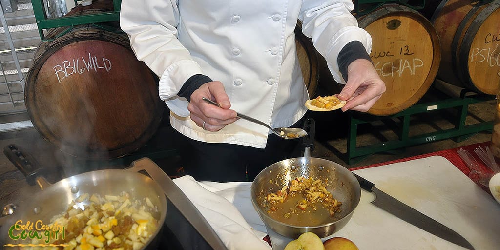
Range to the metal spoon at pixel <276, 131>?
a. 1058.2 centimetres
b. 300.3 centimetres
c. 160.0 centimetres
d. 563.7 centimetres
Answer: c. 160.0 centimetres
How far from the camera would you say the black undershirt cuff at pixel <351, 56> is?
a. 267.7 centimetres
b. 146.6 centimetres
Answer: b. 146.6 centimetres
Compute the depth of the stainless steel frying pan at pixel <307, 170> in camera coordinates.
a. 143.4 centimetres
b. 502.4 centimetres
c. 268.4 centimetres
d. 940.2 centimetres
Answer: a. 143.4 centimetres
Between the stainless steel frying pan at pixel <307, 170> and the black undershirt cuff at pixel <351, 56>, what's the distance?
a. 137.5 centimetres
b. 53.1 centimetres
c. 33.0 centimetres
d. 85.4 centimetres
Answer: c. 33.0 centimetres
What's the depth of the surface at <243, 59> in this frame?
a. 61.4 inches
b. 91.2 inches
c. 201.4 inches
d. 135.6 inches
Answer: a. 61.4 inches
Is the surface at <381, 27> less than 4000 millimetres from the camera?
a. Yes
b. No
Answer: a. Yes
